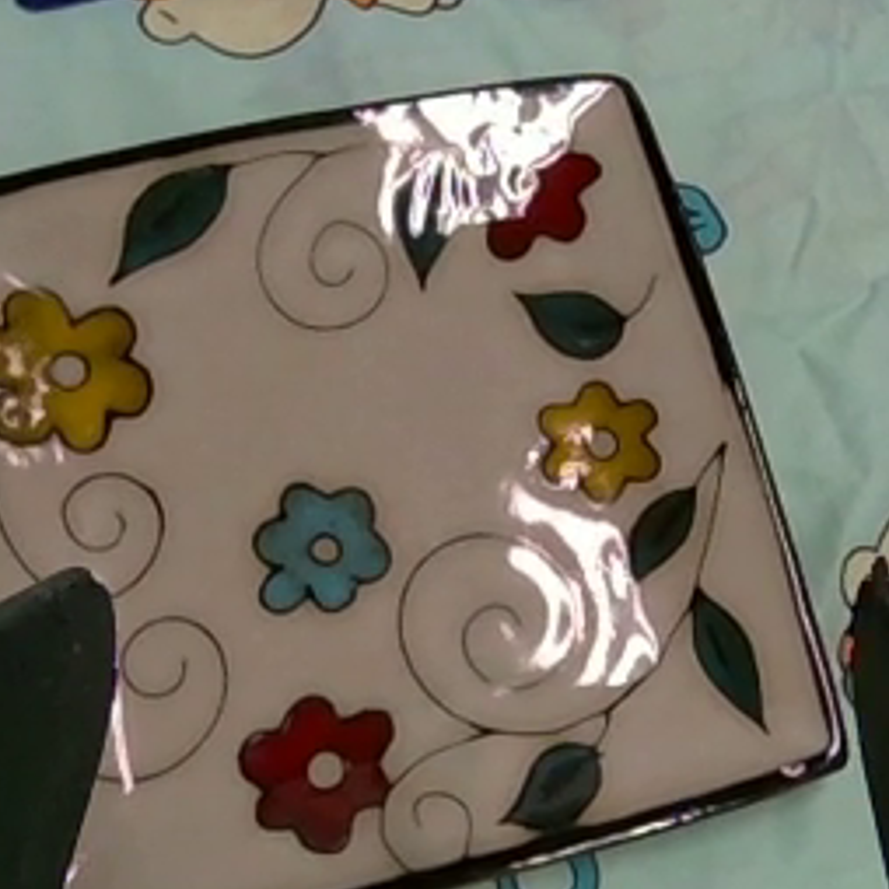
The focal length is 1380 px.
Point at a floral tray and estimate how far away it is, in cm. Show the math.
Pixel: (365, 390)
Edge pixels: (254, 132), (447, 881)
Span in the image = √((447 - 254)² + (881 - 132)²) = 773 px
Physical span ≈ 21.1 cm
Distance = focal length · physical span / span in the image = 1380 · 21.1 / 773 = 37.7 cm
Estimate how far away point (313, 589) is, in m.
0.357
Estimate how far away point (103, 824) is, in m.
0.329
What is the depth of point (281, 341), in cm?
38.0
